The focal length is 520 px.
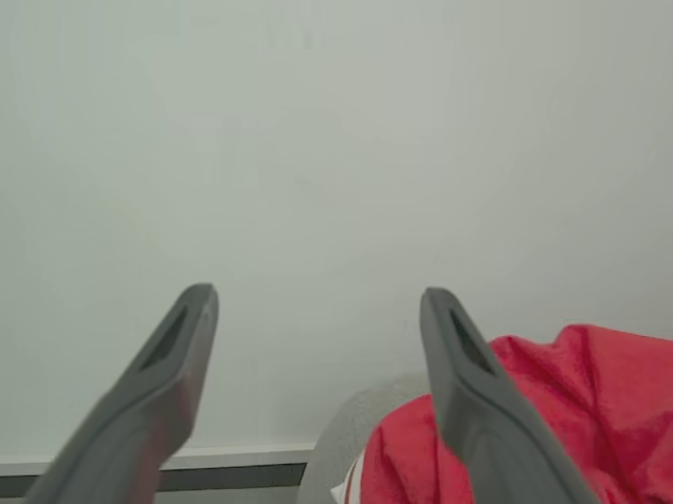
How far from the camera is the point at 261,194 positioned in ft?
1.90

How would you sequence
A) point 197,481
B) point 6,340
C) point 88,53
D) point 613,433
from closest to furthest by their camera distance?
point 613,433 < point 88,53 < point 6,340 < point 197,481

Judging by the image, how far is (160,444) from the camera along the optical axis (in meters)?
0.08

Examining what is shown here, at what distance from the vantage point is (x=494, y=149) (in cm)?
59.3

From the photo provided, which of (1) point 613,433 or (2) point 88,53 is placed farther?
(2) point 88,53

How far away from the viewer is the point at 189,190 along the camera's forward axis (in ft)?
1.86

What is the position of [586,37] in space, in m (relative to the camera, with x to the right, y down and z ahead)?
(0.266, -0.228, 0.558)

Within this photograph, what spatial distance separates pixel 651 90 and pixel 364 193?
340mm

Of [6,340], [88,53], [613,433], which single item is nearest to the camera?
[613,433]

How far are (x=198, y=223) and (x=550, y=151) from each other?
40.8 centimetres

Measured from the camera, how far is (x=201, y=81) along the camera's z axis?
0.53 metres

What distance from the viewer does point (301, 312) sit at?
0.64 meters

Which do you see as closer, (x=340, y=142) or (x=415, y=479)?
(x=415, y=479)

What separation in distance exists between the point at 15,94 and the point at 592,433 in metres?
0.57

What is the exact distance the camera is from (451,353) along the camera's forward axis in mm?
87

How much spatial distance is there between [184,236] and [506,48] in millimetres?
403

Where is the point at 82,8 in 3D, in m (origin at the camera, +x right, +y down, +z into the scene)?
(-0.244, -0.234, 0.495)

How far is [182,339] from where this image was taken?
0.09 meters

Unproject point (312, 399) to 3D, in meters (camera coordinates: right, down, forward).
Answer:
(-0.032, 0.197, 0.684)

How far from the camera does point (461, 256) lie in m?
0.64

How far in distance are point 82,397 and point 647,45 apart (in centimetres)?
77.8

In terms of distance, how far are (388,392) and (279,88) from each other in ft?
1.07

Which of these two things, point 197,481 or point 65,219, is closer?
point 65,219
